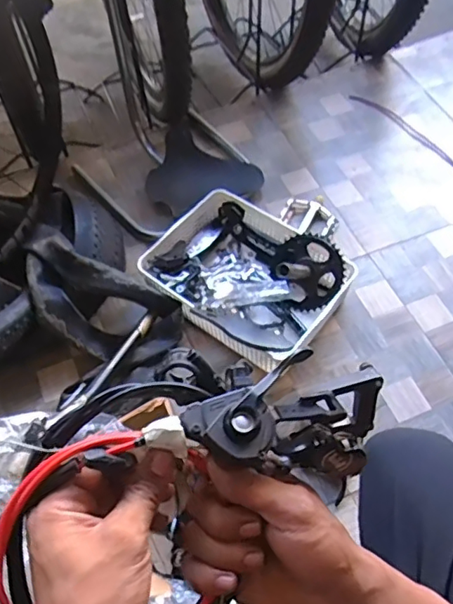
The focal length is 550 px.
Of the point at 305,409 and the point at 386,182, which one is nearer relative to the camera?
the point at 305,409

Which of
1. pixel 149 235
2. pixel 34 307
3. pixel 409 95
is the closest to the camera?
pixel 34 307

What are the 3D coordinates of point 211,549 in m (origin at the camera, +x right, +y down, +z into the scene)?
(-0.010, 0.153, 0.335)

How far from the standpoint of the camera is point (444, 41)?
149.2 centimetres

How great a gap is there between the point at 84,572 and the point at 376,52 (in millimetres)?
1462

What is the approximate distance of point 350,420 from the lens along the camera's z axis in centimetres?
38.8

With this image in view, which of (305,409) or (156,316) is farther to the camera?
(156,316)

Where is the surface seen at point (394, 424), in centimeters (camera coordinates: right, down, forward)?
(27.6, 20.2, 89.1)

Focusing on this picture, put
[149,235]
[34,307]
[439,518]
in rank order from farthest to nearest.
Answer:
[149,235] > [34,307] > [439,518]

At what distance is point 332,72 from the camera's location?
144.1 centimetres

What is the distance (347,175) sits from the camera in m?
1.217

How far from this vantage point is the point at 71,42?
1738 mm

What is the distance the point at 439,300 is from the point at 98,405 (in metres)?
0.843

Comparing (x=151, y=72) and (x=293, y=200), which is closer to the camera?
(x=293, y=200)

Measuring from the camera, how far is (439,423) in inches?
35.19

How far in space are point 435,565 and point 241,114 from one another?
1.105m

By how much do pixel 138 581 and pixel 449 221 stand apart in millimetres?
1050

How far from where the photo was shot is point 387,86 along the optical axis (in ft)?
4.595

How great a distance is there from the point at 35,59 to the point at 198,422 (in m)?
0.822

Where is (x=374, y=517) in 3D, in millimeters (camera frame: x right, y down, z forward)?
(156, 227, 567)

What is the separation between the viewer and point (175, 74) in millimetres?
1096

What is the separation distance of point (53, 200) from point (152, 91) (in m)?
0.514

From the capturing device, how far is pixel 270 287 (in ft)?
3.268
